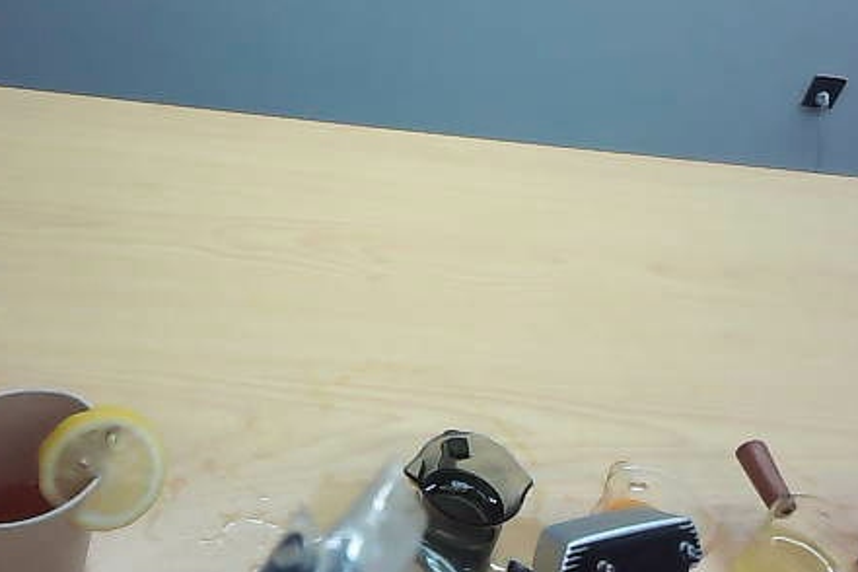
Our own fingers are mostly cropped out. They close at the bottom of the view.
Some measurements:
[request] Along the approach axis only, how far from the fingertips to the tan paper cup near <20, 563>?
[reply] 19.2 centimeters
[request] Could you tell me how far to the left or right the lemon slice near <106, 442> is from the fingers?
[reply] 11.9 centimeters to the left
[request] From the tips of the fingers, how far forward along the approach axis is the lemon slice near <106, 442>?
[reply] 22.2 centimeters
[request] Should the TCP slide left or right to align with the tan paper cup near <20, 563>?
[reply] left
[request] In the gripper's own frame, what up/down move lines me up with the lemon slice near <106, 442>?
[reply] 19.2 centimeters down
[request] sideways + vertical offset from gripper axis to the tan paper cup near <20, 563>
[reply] 15.2 centimeters to the left / 23.1 centimeters down
